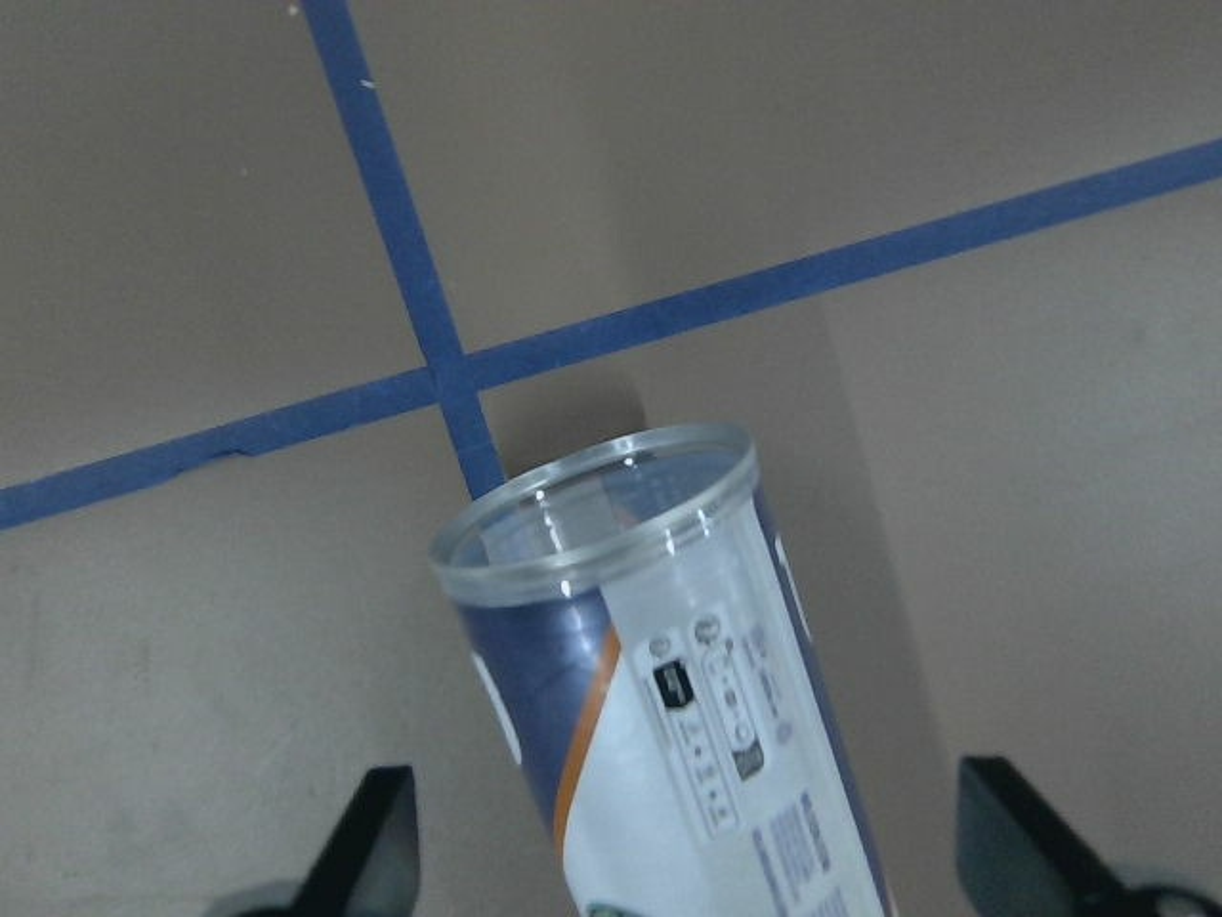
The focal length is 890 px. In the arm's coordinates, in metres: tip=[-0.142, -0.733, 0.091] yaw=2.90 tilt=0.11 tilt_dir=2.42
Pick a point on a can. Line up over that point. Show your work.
Can: at (617, 581)
Going straight down, the gripper lands at: (667, 740)
Offset right in the picture ≈ -0.009 m
Offset up in the picture ≈ 0.034 m
Picture right, in the arm's axes = (cos(yaw), sin(yaw)) = (cos(2.90), sin(2.90)) = (-0.971, 0.239)
Picture up, in the arm's axes = (-sin(yaw), cos(yaw)) = (-0.239, -0.971)
Move = offset right × picture right + offset up × picture up = -0.009 × (-0.971, 0.239) + 0.034 × (-0.239, -0.971) = (0.001, -0.035) m
Target = tip + move = (-0.142, -0.733) + (0.001, -0.035) = (-0.141, -0.768) m
Distance to move = √(0.001² + (-0.035)²) = 0.035 m
Lined up already (within 0.02 m)? 0.035 ≥ 0.02, so no
